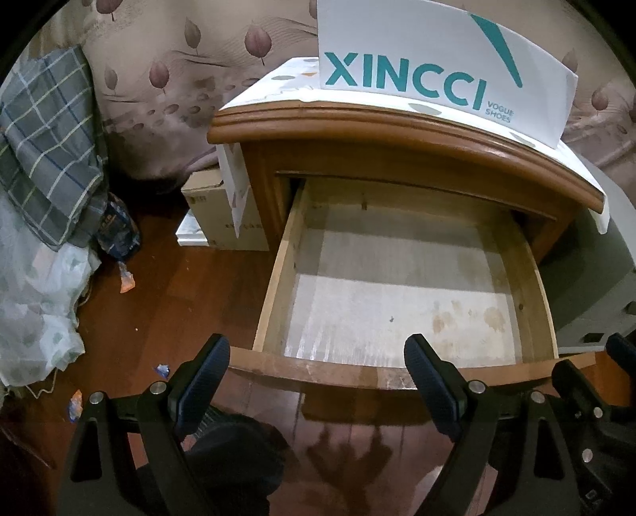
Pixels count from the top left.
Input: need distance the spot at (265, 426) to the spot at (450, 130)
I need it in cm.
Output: around 57.7 cm
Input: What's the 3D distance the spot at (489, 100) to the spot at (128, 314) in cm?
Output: around 93.4 cm
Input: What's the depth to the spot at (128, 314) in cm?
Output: around 59.3 cm
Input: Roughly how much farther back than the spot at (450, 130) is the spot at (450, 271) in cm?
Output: around 17.7 cm
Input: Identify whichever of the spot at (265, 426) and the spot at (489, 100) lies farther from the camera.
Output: the spot at (265, 426)
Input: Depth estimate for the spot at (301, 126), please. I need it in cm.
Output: around 17.1 cm
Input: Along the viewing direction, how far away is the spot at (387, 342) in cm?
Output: around 28.1 cm
